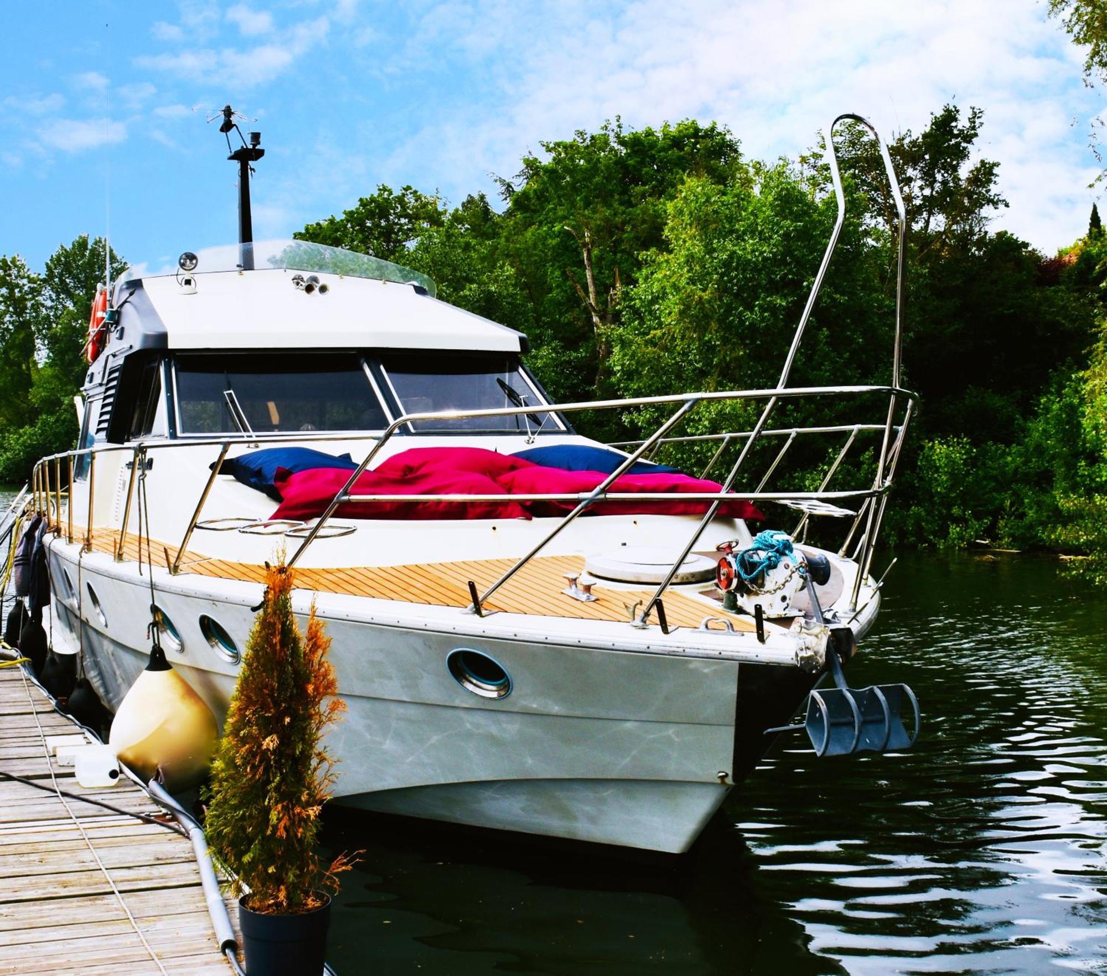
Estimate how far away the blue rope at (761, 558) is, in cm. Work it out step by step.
Edge pixels: (737, 573), (791, 538)
Physical span ~ 26.8 cm
Apparent span = sqrt((791 - 737)**2 + (573 - 538)**2) = 64 px
Focal length ~ 1080 px
Distance from the camera = focal length * physical span / apparent span = 1080 * 26.8 / 64 = 452.2 cm
